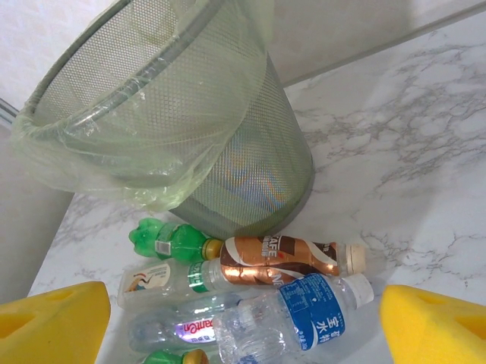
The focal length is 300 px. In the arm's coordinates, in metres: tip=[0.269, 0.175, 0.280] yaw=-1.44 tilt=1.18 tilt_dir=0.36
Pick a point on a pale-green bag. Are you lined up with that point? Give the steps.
Pale-green bag: at (175, 122)
Spot straight below the gripper: below the picture
Error right in the picture ≈ -0.076 m
Error up in the picture ≈ 0.156 m
Picture right, in the arm's axes = (cos(yaw), sin(yaw)) = (cos(-1.44), sin(-1.44)) = (0.130, -0.991)
Picture up, in the arm's axes = (-sin(yaw), cos(yaw)) = (0.991, 0.130)
Move = error right · picture right + error up · picture up = -0.076 · (0.130, -0.991) + 0.156 · (0.991, 0.130) = (0.145, 0.096) m
Target = tip + move = (0.269, 0.175) + (0.145, 0.096) = (0.414, 0.271) m
Length of the move = √(0.145² + 0.096²) = 0.174 m
Lined up (within 0.02 m)? 0.174 ≥ 0.02, so no
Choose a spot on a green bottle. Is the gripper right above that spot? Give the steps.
Green bottle: at (168, 239)
Spot straight below the gripper: below the picture
Error right in the picture ≈ -0.238 m
Error up in the picture ≈ 0.181 m
Picture right, in the arm's axes = (cos(yaw), sin(yaw)) = (cos(-1.44), sin(-1.44)) = (0.130, -0.991)
Picture up, in the arm's axes = (-sin(yaw), cos(yaw)) = (0.991, 0.130)
Move = error right · picture right + error up · picture up = -0.238 · (0.130, -0.991) + 0.181 · (0.991, 0.130) = (0.148, 0.259) m
Target = tip + move = (0.269, 0.175) + (0.148, 0.259) = (0.417, 0.434) m
Length of the move = √(0.148² + 0.259²) = 0.298 m
Lined up (within 0.02 m)? 0.298 ≥ 0.02, so no
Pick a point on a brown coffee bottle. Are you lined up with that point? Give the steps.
Brown coffee bottle: at (281, 258)
Spot straight below the gripper: below the picture
Error right in the picture ≈ -0.071 m
Error up in the picture ≈ 0.116 m
Picture right, in the arm's axes = (cos(yaw), sin(yaw)) = (cos(-1.44), sin(-1.44)) = (0.130, -0.991)
Picture up, in the arm's axes = (-sin(yaw), cos(yaw)) = (0.991, 0.130)
Move = error right · picture right + error up · picture up = -0.071 · (0.130, -0.991) + 0.116 · (0.991, 0.130) = (0.106, 0.085) m
Target = tip + move = (0.269, 0.175) + (0.106, 0.085) = (0.375, 0.260) m
Length of the move = √(0.106² + 0.085²) = 0.136 m
Lined up (within 0.02 m)? 0.136 ≥ 0.02, so no
